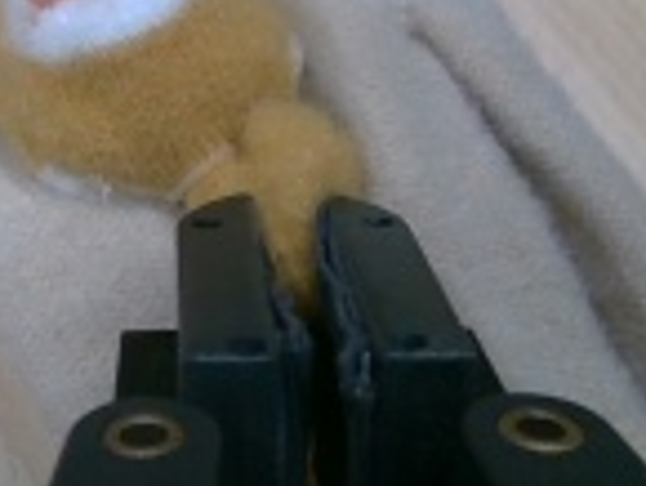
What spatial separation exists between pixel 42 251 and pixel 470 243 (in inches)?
2.14

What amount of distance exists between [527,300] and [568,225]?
0.055 feet

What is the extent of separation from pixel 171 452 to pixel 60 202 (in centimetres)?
6.3

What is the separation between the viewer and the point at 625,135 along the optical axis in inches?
6.65

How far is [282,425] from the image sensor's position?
7.8 cm

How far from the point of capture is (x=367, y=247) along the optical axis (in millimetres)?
93

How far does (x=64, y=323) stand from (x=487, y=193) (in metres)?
0.057

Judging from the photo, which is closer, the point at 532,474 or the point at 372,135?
the point at 532,474

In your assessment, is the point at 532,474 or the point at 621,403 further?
the point at 621,403

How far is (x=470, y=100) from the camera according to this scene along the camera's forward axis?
5.61 inches

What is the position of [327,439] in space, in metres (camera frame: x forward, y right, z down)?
(0.086, 0.000, 0.017)

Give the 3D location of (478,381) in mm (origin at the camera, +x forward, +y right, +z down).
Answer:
(80, 12, 11)

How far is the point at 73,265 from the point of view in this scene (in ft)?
0.394

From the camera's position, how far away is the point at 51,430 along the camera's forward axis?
0.115 m

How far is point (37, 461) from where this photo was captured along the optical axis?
14.0cm

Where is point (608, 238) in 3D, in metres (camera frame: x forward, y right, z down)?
(0.135, 0.038, -0.001)

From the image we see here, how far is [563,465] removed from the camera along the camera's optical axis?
68mm

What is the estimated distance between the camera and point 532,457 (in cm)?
6.9

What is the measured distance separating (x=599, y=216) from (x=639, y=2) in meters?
0.060
